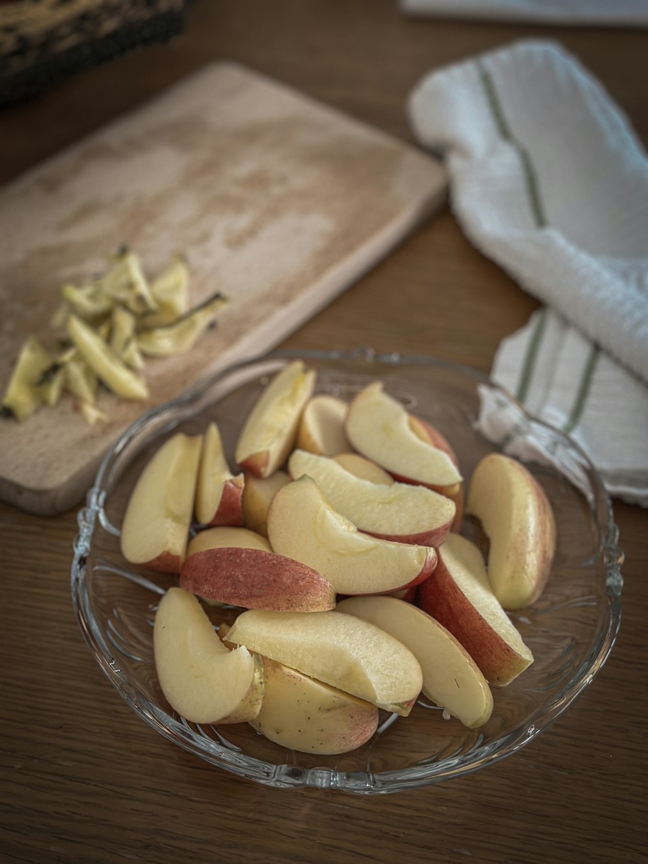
Determine the length of the apple slice with yellow skin @ (336, 654).

~74 mm.

What's the length of the vector from the glass bowl @ (426, 729) to the apple slice with red skin @ (341, 544)?

~80 mm.

How wide is the glass bowl, so I know how far to open the claw?

~234 mm.

I need the width of the apple slice with yellow skin @ (336, 654).

~27 mm.

open gripper how much for the apple slice with red skin @ (341, 544)?

~24 mm.

